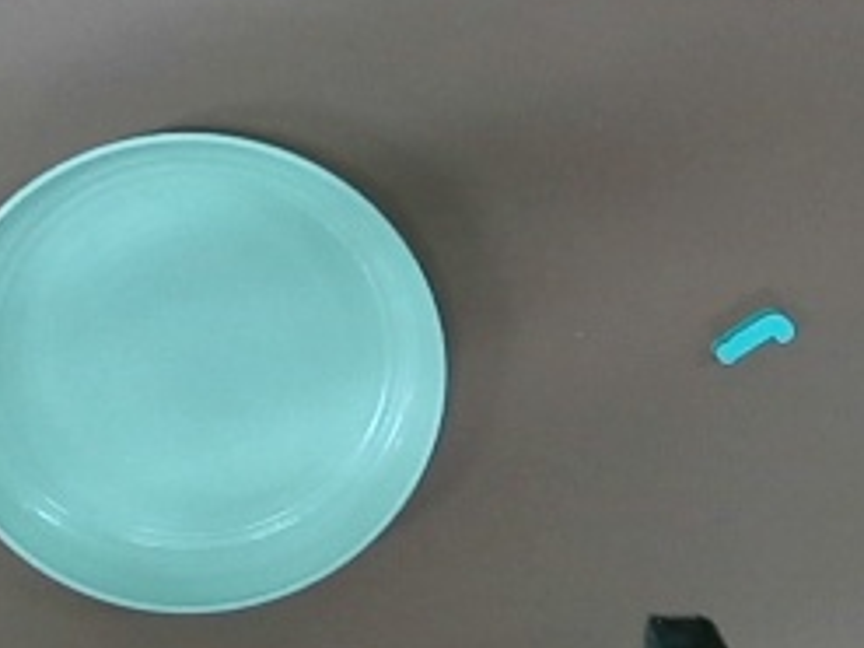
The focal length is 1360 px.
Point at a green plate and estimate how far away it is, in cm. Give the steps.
Pixel: (187, 345)
Edges: (188, 134), (188, 611)
Apparent size = 611 − 134 = 477 px
Physical size ≈ 19.6 cm
Distance from the camera = focal length × physical size / apparent size = 1360 × 19.6 / 477 = 55.9 cm
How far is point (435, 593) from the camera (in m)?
0.576
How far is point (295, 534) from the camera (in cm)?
55.3
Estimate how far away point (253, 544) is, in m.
0.555
